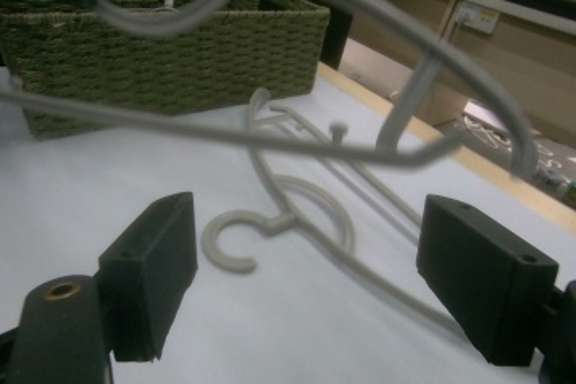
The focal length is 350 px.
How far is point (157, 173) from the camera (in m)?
0.35
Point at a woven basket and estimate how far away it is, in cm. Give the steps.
Location: (199, 71)
Edge pixels: (4, 55), (318, 55)
Apparent span = 318 - 4 = 314 px
Physical span ≈ 37.2 cm
Distance = focal length × physical span / apparent span = 350 × 37.2 / 314 = 41.5 cm
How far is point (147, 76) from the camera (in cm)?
38.8
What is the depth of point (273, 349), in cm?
23.0
